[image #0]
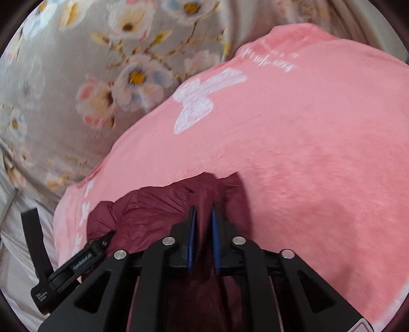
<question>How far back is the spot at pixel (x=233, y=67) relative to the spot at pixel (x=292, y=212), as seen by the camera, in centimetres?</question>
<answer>roughly 29.8 cm</answer>
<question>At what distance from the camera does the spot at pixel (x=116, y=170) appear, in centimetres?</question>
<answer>roughly 44.1 cm</answer>
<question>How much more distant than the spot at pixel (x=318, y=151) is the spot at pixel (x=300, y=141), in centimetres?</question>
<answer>roughly 2.3 cm</answer>
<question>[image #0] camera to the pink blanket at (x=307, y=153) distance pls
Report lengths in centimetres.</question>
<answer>roughly 13.2 cm</answer>
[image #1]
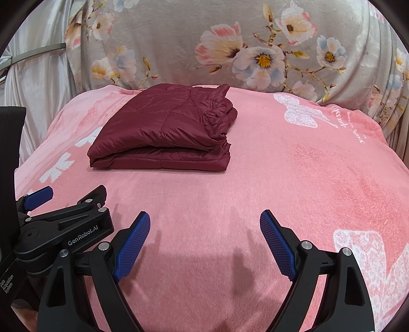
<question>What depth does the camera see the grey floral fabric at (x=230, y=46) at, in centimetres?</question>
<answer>roughly 43.7 cm</answer>
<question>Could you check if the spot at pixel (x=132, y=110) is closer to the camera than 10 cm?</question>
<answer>no</answer>
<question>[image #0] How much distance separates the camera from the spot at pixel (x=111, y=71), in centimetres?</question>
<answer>roughly 37.1 cm</answer>
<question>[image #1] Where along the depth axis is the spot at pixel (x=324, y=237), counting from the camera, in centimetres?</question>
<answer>roughly 13.0 cm</answer>
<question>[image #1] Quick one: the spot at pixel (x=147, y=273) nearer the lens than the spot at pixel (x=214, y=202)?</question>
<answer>yes</answer>
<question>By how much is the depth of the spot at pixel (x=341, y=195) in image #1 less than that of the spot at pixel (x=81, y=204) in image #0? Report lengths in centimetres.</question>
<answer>36.6 cm</answer>
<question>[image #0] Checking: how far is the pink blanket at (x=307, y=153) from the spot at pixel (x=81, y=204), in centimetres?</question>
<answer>roughly 79.0 cm</answer>
